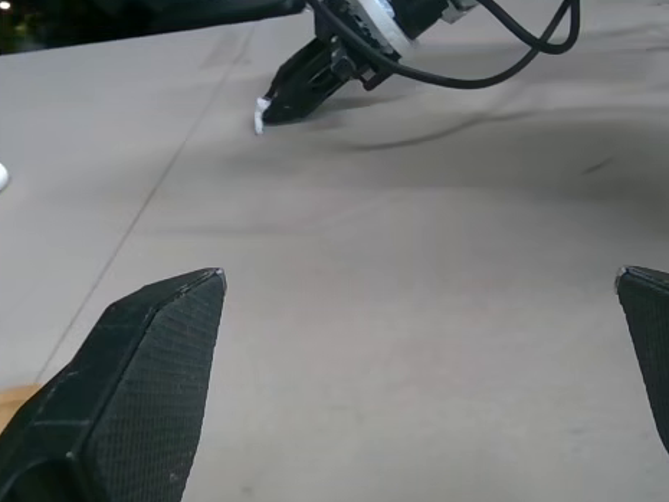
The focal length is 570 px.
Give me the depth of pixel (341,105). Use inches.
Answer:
Looks like 17.5 in.
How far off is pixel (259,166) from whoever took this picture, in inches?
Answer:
It's roughly 16.1 in from the lens.
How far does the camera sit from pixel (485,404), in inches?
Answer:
Pixel (485,404) sits about 9.0 in away.
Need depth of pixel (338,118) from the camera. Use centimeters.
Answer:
Maybe 43.1 cm.
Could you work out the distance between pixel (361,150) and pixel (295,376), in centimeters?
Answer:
Approximately 18.4 cm.
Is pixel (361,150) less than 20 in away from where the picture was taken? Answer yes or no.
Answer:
yes
